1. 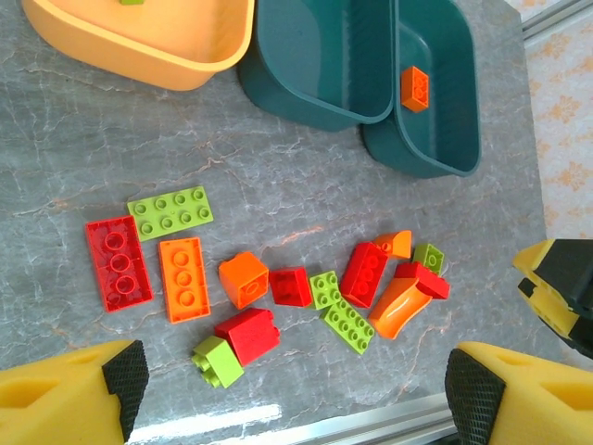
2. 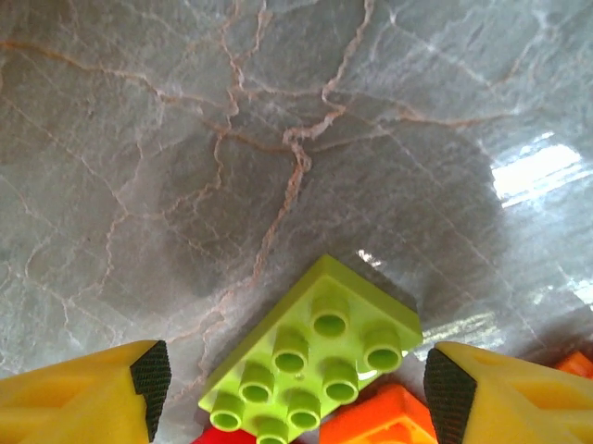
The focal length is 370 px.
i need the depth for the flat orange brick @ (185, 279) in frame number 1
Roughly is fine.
11 in.
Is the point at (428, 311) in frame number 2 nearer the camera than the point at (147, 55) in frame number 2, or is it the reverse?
The point at (147, 55) in frame number 2.
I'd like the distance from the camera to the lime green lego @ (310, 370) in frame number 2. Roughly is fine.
4 in.
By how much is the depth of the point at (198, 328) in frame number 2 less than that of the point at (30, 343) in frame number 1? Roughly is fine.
5 in.
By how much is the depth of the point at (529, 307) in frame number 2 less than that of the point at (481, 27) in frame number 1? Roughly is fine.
22 in.
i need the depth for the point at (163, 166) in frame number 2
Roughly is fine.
3 in.
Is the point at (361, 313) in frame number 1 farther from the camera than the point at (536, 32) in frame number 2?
Yes.
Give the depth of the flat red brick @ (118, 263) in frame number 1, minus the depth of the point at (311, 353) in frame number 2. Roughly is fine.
7 in.
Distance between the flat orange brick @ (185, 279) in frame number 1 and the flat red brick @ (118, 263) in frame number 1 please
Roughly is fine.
2 in.
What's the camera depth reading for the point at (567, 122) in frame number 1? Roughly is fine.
28 in.
